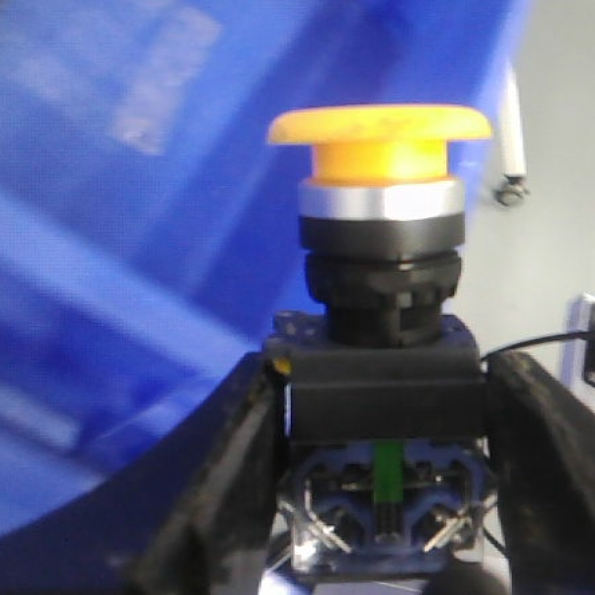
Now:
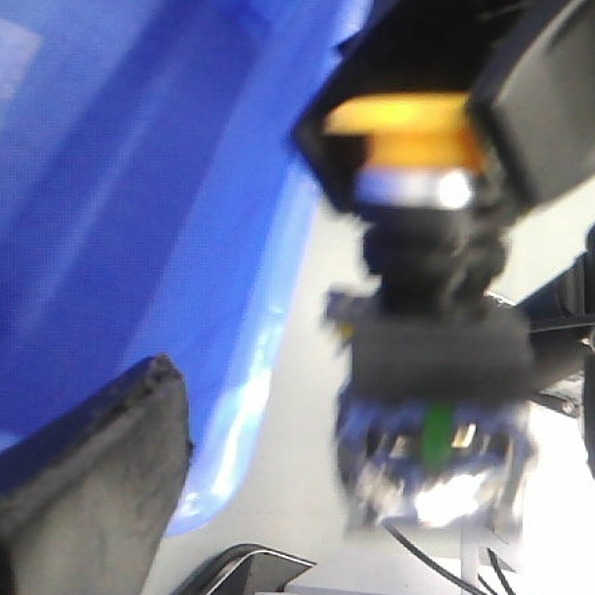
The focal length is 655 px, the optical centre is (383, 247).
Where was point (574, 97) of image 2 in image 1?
moved
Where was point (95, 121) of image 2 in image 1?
[260, 102]
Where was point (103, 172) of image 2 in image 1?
[265, 148]
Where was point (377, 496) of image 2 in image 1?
moved
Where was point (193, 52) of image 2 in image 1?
[344, 48]
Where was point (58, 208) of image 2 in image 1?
[227, 175]
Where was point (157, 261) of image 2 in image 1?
hidden
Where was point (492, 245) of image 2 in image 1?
moved
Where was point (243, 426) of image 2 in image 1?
hidden
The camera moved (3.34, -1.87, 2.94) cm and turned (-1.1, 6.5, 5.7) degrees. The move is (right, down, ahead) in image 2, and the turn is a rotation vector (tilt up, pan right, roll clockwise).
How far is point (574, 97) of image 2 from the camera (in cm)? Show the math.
Match in image 1: it moved, so can't triangulate
Depth by eye ≈ 10.6 cm
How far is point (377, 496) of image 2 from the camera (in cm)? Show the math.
Match in image 1: it moved, so can't triangulate
Depth by eye ≈ 14.8 cm
